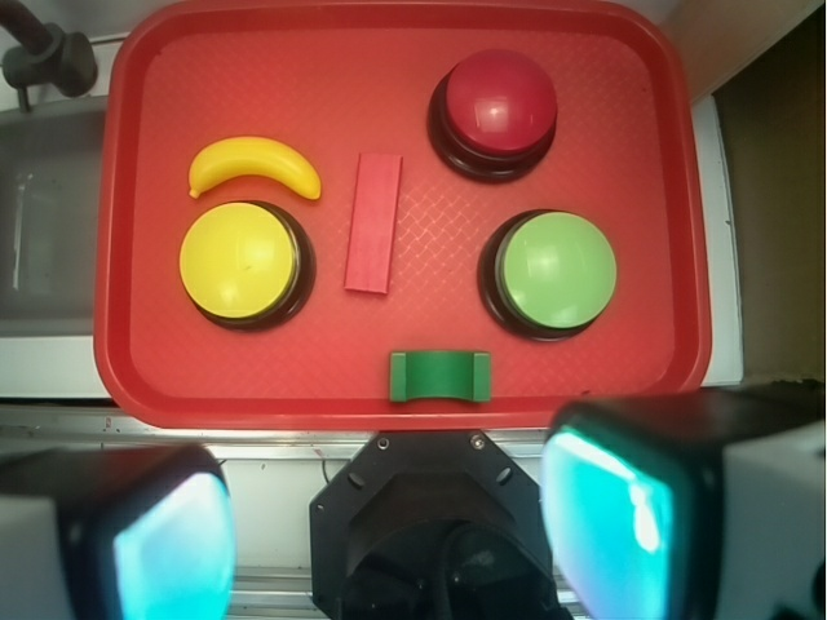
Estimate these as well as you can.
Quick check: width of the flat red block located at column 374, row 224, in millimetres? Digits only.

28

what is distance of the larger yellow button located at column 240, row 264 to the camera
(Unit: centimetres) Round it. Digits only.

25

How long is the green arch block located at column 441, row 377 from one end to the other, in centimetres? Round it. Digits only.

6

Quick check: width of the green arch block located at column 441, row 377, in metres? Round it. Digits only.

0.03

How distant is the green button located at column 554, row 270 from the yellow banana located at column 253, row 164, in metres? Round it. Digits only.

0.20

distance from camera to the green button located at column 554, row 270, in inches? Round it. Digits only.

10

